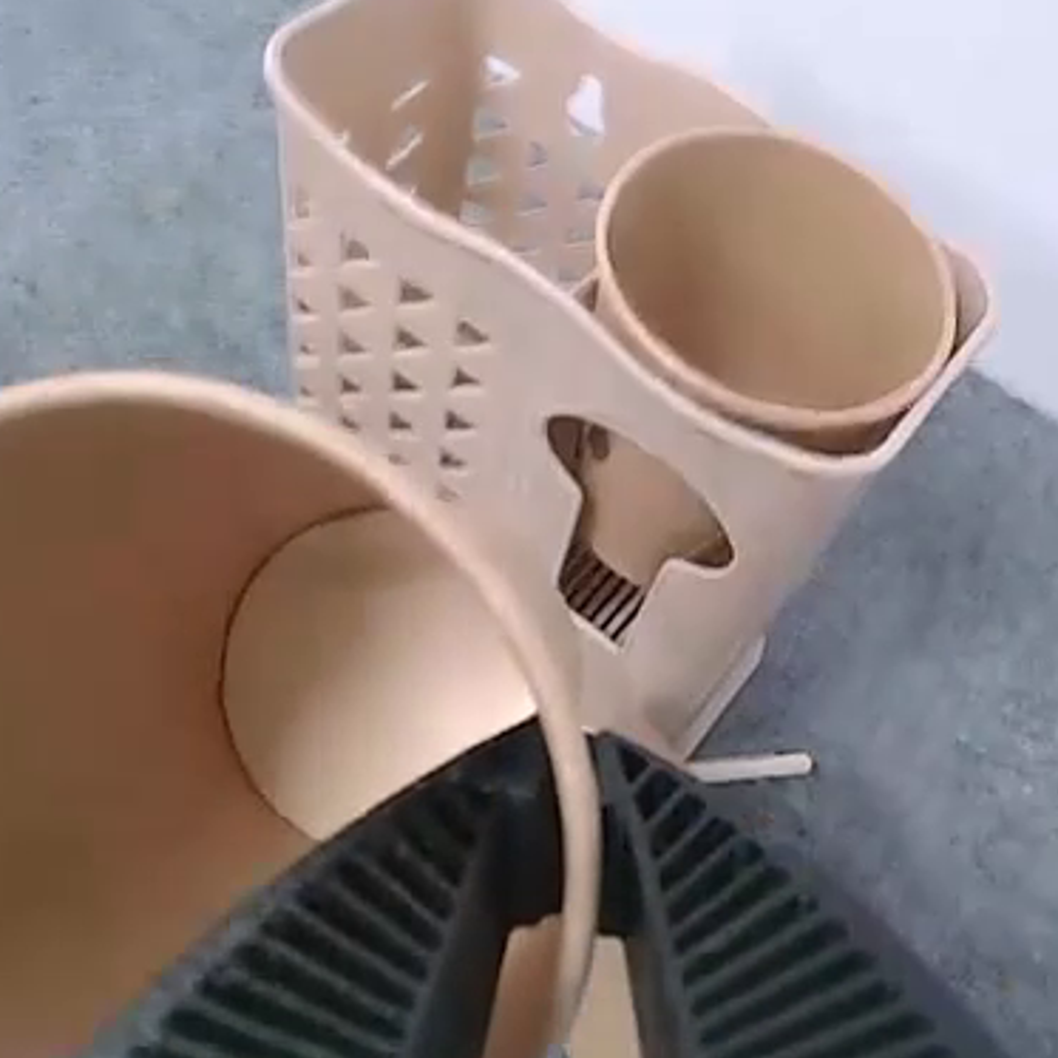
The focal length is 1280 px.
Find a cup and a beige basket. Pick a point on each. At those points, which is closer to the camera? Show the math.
Cup: at (767, 276), depth ~ 29.6 cm
Beige basket: at (458, 117), depth ~ 32.8 cm
Comparison: 29.6 < 32.8
Closer to the camera: cup
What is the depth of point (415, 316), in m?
0.28
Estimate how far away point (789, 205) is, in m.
0.28
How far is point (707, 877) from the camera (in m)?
0.11
